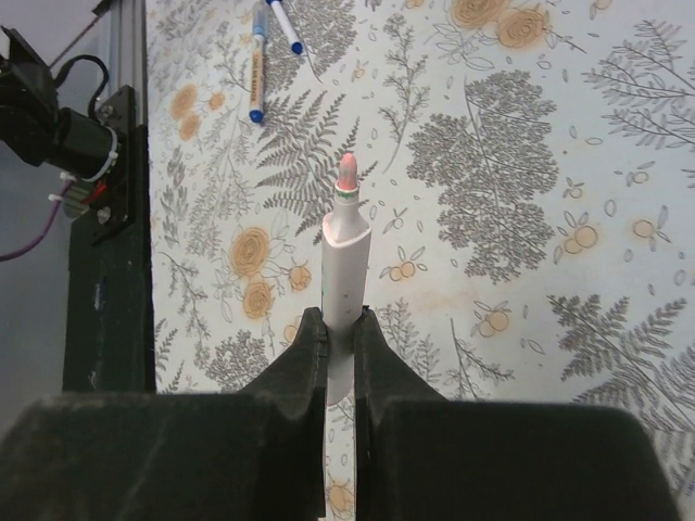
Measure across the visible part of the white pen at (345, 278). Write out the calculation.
True span ≈ 1.2 cm
Edges: (321, 278), (364, 279)
Apparent span = sqrt((364 - 321)^2 + (279 - 278)^2) = 43 px
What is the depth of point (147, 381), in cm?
35.3
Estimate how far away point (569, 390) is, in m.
0.20
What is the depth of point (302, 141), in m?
0.33
